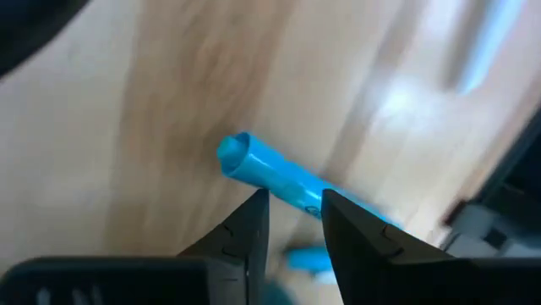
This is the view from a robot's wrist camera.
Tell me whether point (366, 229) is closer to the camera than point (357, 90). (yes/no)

Yes.

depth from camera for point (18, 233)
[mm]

98mm.

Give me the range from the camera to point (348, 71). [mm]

117mm.

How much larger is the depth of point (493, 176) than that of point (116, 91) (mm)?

107mm.

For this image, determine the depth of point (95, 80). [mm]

85mm.

